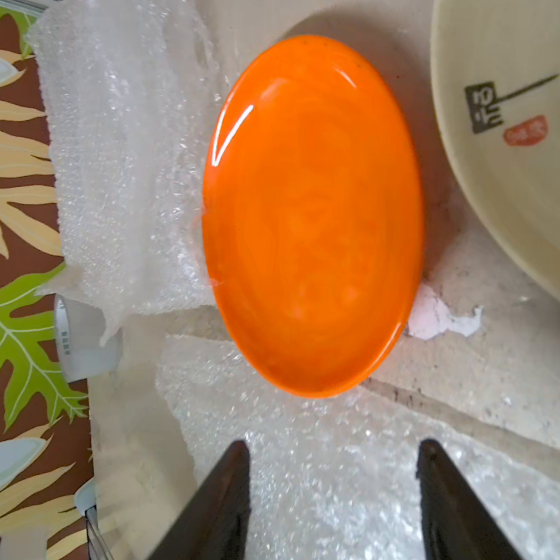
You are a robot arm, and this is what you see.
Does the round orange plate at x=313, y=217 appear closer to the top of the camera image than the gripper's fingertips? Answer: Yes.
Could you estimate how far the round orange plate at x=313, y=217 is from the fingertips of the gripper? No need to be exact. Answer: About 4 inches from the round orange plate at x=313, y=217.
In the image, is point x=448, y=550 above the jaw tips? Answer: No.
